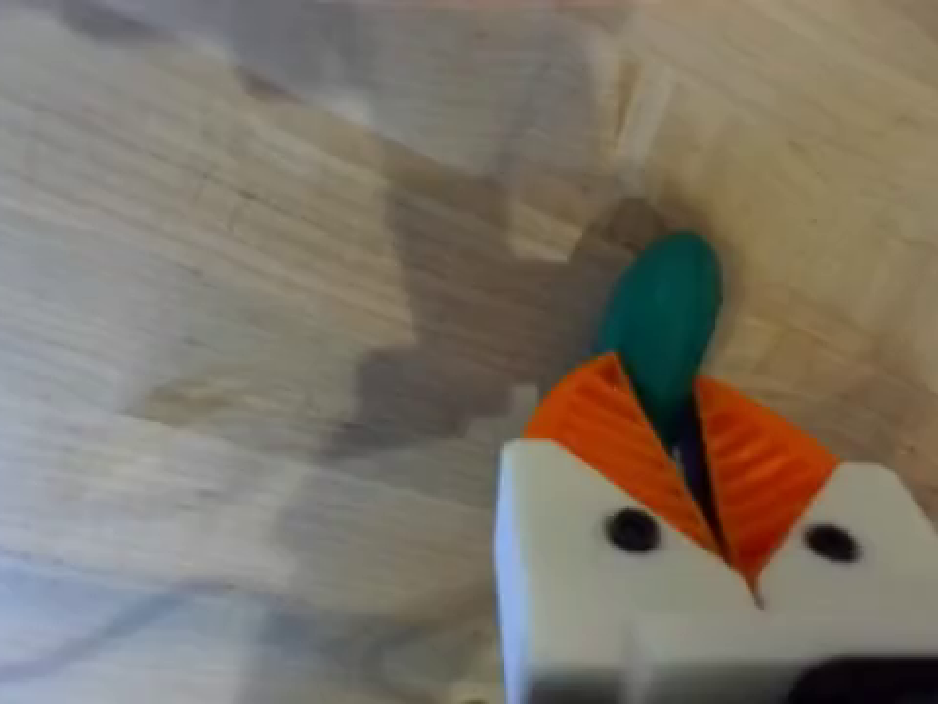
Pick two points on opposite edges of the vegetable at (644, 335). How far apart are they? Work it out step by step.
Physical span ≈ 3.1 cm
Opposite edges: (598, 328), (708, 346)
Span in the image = √((708 − 598)² + (346 − 328)²) = 111 px
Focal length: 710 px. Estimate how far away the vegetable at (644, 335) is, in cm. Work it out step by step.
Distance from the camera = focal length × physical span / span in the image = 710 × 3.1 / 111 = 19.8 cm
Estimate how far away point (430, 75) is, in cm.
17.6
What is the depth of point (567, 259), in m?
0.20
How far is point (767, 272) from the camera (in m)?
0.23
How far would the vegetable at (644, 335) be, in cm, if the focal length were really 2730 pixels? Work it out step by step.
Distance from the camera = focal length × physical span / span in the image = 2730 × 3.1 / 111 = 76.2 cm
